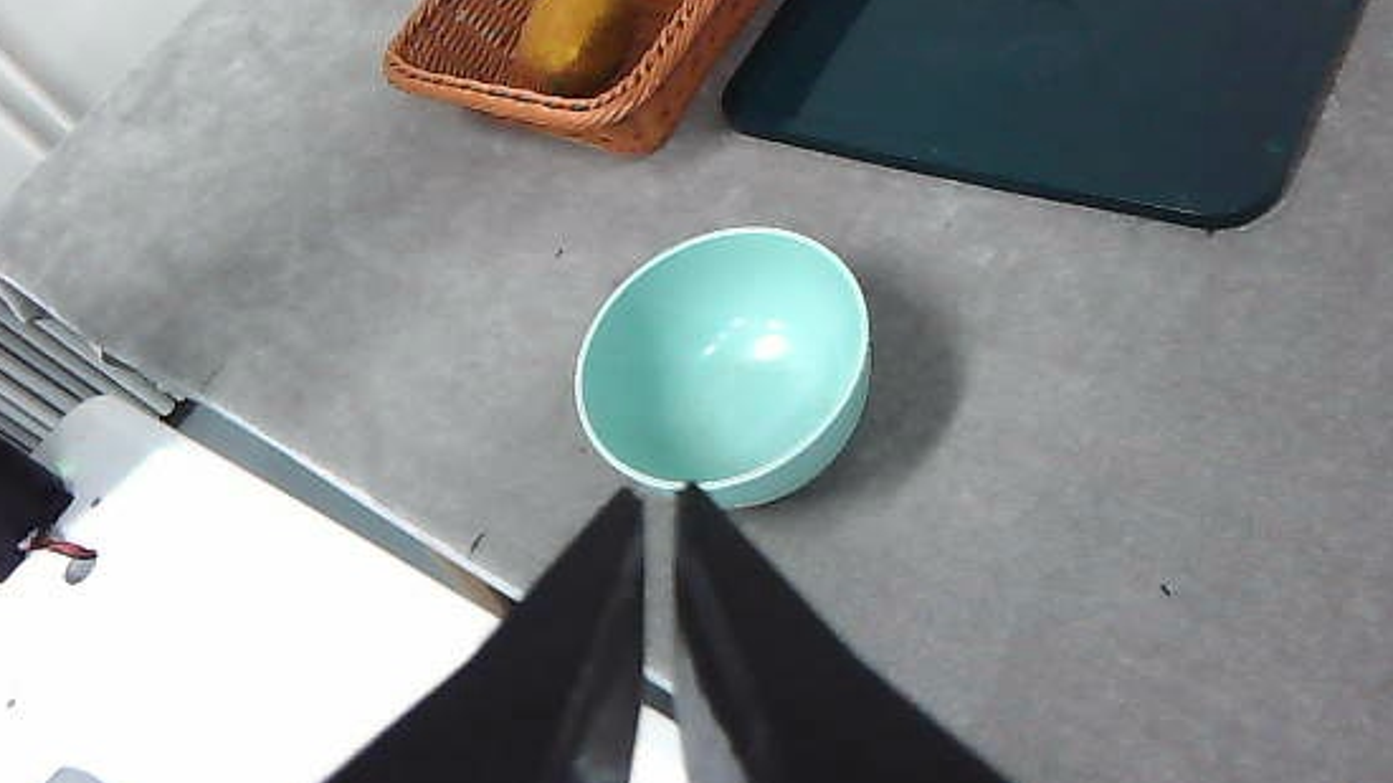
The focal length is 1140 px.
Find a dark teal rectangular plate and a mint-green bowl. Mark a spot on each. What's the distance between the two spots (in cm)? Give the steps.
Dark teal rectangular plate: pixel (1125, 69), depth: about 51.2 cm
Mint-green bowl: pixel (725, 361), depth: about 49.8 cm
Gap in the image plane: about 22.1 cm
Depth gap = 51.2 - 49.8 = 1.4 cm
Distance = sqrt(gap in the image plane^2 + depth gap^2) = sqrt(22.1^2 + 1.4^2) = 22.1 cm
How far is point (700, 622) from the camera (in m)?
0.097
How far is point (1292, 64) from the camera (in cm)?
48.0
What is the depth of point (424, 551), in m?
0.512
